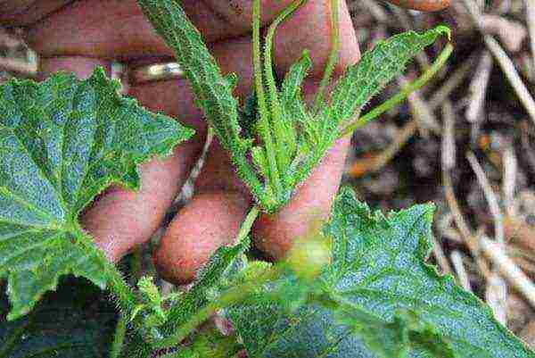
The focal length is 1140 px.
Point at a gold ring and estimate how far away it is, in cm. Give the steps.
Location: (156, 72)
Opposite edges: (129, 75), (181, 70)
Apparent size = sqrt((181 - 129)^2 + (75 - 70)^2) = 52 px
Actual size ≈ 1.7 cm
Depth = focal length * actual size / apparent size = 1140 * 1.7 / 52 = 37.3 cm
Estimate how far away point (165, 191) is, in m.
0.35
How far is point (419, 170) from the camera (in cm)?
46.8
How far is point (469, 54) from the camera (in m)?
0.47
